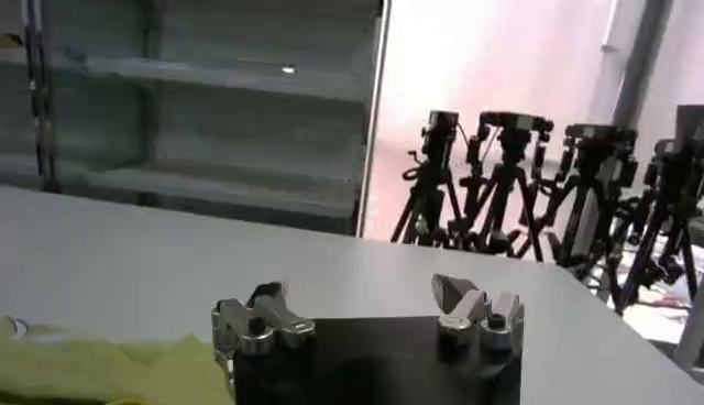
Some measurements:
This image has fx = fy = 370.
Along the viewing direction, how far away is the shirt at column 100, row 369? Answer in meters. No need to be exact. Answer in a sentence.
Answer:
The camera is 0.3 m from the shirt at column 100, row 369.
Identify the one closer to the camera: the spot at pixel column 631, row 207 or the spot at pixel column 265, row 83. Tell me briefly.
Answer:
Closer: the spot at pixel column 265, row 83
I'd like the distance from the camera to the spot at pixel column 531, row 45. Answer in meters. No need to be exact. Answer in a sentence.
Answer:
Its depth is about 1.5 m.
Which one is more distant from the lens: the spot at pixel column 136, row 62 or the spot at pixel column 393, row 183? Answer in a sentence.
Answer:
The spot at pixel column 393, row 183 is the more distant one.
